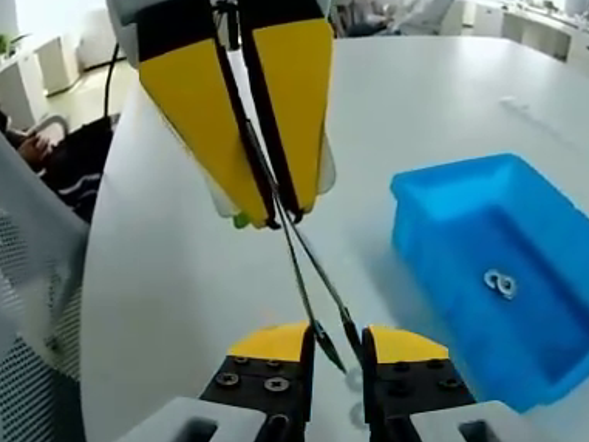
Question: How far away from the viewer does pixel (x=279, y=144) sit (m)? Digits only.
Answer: 0.073

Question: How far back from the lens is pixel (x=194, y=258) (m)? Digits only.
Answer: 0.233

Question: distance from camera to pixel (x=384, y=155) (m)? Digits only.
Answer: 0.318

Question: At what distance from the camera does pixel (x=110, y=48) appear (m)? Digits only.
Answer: 3.327

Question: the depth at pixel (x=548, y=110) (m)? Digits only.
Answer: 0.400

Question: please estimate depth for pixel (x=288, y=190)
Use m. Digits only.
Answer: 0.074

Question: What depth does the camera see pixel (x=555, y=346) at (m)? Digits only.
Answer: 0.147

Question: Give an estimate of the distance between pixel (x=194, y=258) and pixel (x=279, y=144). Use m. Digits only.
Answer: 0.181

